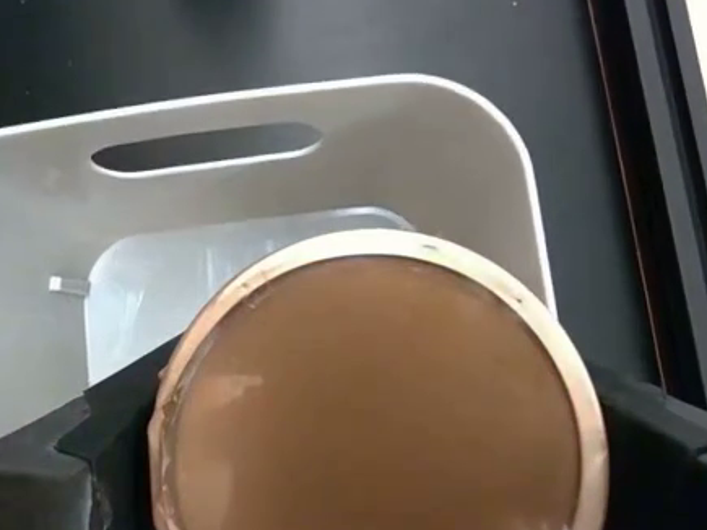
Prompt: What depth would a depth sensor at the camera report for the cork-topped jar seen at x=379, y=395, in inches?
Response: around 2.6 inches

Prompt: What's the camera depth reading for pixel x=47, y=130, in inches?
Response: around 4.2 inches

Prompt: Along the viewing direction, how far away is pixel x=59, y=462, in inches?
Response: around 2.2 inches

Prompt: I need to know: is pixel x=88, y=179 over 8 inches from the camera?
Response: no

